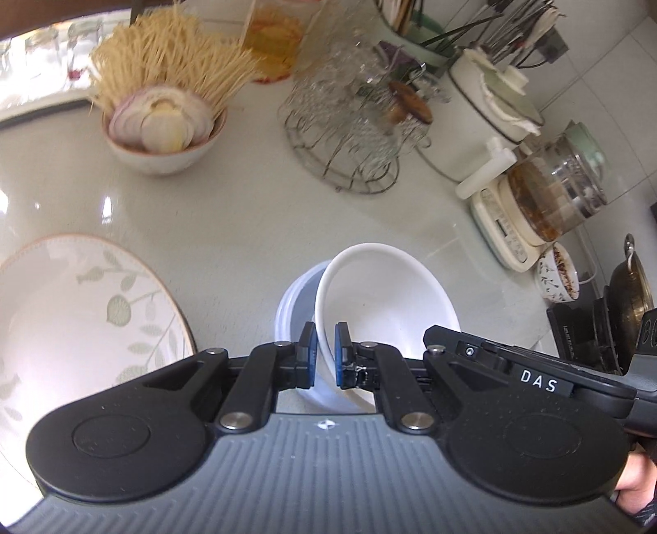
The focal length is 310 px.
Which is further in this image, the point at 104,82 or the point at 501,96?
the point at 501,96

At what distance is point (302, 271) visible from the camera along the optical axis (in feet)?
0.961

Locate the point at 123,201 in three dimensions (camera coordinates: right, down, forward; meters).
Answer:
(-0.190, -0.053, 0.238)

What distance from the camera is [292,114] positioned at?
37.1cm

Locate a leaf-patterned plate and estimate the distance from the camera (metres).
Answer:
(82, 311), 0.175 metres

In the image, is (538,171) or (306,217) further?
(538,171)

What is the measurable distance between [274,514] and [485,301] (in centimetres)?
43.5

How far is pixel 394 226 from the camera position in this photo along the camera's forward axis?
374mm

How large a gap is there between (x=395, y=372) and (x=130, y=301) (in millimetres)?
188

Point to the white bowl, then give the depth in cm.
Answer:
(390, 296), 20.9 cm

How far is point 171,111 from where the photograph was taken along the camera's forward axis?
0.186 m

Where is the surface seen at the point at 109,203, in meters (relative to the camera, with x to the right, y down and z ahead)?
(-0.202, -0.050, 0.230)

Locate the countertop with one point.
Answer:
(230, 217)

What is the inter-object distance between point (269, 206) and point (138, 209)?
131 mm

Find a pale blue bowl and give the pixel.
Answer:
[294,304]

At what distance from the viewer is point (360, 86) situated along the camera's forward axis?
267 millimetres

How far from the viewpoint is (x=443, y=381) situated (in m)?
0.078

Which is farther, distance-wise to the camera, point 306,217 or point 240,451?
point 306,217

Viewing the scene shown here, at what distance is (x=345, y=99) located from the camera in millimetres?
280

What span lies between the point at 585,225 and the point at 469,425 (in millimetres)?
1105

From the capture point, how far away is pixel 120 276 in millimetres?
180
